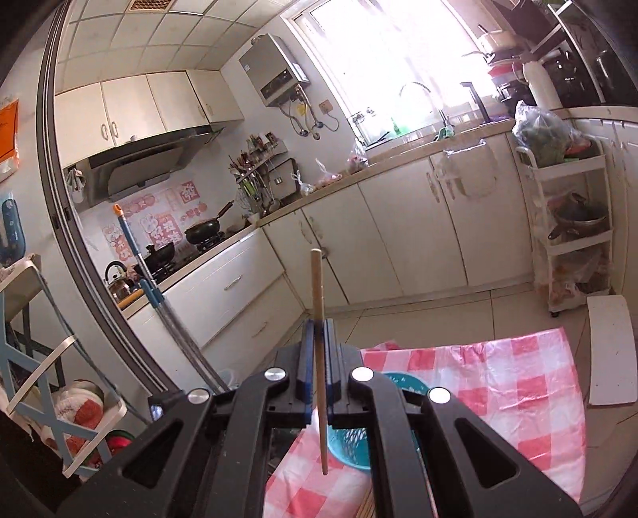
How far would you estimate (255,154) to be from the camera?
1.787 metres

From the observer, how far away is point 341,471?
0.969 feet

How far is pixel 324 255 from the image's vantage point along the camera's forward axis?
4.676 ft

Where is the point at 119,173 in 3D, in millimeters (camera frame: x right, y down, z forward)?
(-1217, -572, 1048)

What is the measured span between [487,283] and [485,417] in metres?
0.974

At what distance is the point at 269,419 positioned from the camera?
67 millimetres

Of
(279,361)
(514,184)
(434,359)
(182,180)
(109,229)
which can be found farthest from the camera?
(182,180)

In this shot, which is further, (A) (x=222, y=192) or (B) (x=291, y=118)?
(A) (x=222, y=192)

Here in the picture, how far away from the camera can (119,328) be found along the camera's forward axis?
0.367m

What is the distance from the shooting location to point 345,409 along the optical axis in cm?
6.7

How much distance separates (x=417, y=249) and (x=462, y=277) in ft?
0.916

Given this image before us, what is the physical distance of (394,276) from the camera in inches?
50.13

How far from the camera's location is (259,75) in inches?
52.91

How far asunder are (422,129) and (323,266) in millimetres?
1096

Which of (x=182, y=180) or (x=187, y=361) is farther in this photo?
(x=182, y=180)

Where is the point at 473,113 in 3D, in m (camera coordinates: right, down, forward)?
(0.933, -0.929, 1.040)

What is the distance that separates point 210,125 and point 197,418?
1853 mm
